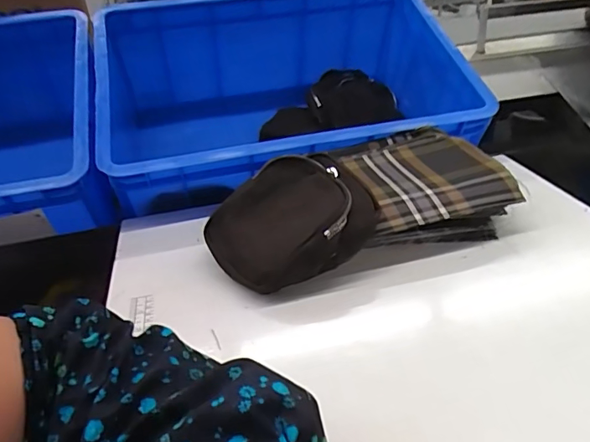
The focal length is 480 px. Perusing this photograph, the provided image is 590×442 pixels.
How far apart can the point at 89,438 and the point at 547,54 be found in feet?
3.931

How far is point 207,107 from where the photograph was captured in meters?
0.939

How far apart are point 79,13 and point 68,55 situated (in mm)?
71

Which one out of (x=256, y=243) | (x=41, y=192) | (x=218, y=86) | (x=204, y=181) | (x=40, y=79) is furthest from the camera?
(x=218, y=86)

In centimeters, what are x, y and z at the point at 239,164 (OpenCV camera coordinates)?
(-7.0, -7.1, 60.3)

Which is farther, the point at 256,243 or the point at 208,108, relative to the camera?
the point at 208,108

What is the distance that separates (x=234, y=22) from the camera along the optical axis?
2.595ft

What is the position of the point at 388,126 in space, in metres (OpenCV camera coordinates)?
(0.122, -0.123, 0.629)

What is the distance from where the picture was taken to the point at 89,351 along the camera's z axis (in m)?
0.292

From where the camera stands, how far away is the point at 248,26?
0.804 metres

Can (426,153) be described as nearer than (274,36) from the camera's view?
Yes

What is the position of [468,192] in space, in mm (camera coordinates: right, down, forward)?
(183, -30, 508)

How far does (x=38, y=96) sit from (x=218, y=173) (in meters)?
0.423

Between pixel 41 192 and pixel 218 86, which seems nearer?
pixel 41 192

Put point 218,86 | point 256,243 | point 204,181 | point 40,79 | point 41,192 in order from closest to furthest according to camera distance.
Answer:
point 256,243 < point 41,192 < point 204,181 < point 40,79 < point 218,86

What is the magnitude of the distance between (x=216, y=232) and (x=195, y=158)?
0.125 meters

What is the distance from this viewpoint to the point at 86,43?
681mm

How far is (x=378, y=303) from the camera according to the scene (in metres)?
0.447

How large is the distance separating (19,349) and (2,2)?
0.874 m

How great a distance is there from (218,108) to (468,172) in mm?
561

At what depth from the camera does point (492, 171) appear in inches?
20.79

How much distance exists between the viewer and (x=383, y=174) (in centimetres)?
56.0

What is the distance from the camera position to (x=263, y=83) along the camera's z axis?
0.933 metres
